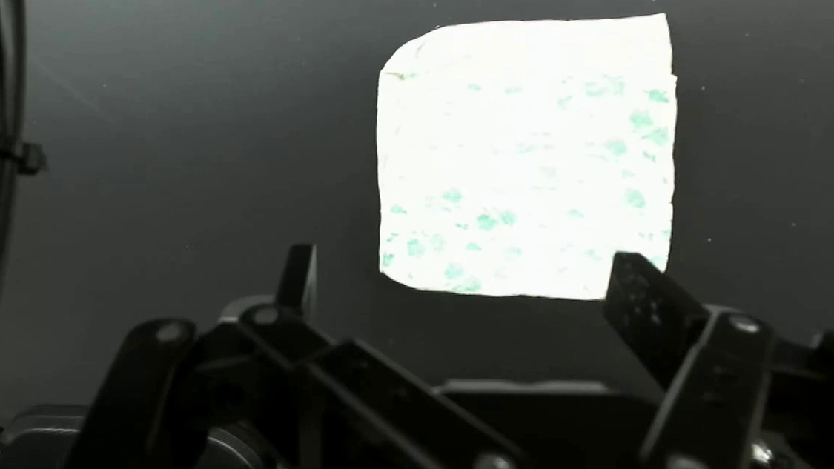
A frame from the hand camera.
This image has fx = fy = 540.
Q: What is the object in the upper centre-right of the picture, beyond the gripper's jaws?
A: It is a white, roughly square cloth with a green pattern.
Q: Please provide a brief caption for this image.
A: Black gripper facing a patterned cloth on a dark surface
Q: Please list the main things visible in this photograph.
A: Patterned cloth, dark surface, black gripper, cable
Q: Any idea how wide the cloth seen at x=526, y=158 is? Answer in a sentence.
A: I'd put it at 0.182 m.
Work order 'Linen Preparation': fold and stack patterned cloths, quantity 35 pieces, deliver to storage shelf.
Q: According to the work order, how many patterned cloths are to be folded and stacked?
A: The work order specifies 35 pieces.
